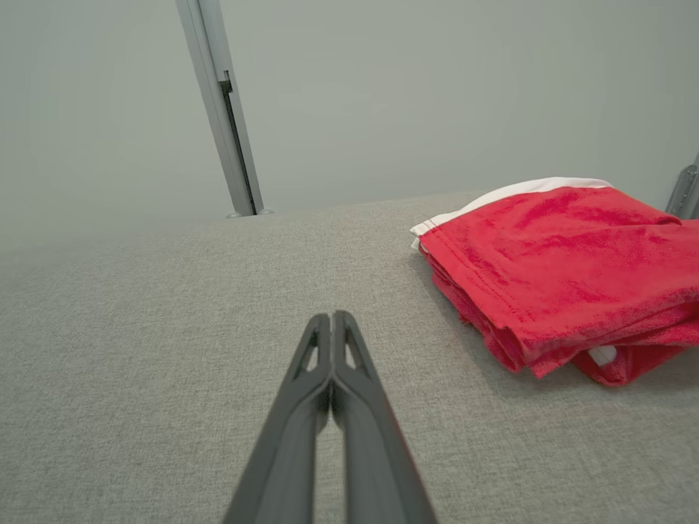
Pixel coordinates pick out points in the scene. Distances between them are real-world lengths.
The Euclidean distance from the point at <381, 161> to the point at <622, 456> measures 63.1 centimeters.
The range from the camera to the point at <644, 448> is 16.3 centimeters.
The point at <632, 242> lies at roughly 21.3 centimeters from the camera.
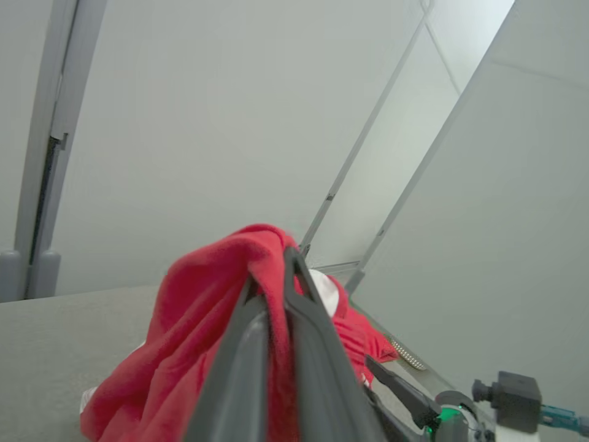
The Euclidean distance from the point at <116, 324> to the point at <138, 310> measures 4.3 centimeters.
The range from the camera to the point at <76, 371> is 29.5 centimeters.
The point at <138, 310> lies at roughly 41.6 centimeters from the camera.
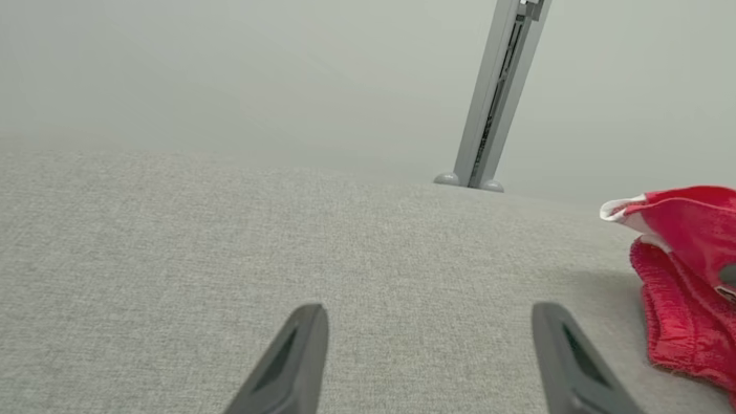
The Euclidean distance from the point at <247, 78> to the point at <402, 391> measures 56.4 centimeters.
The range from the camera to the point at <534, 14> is 65.1 centimeters.
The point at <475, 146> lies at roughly 74.7 centimeters from the camera.
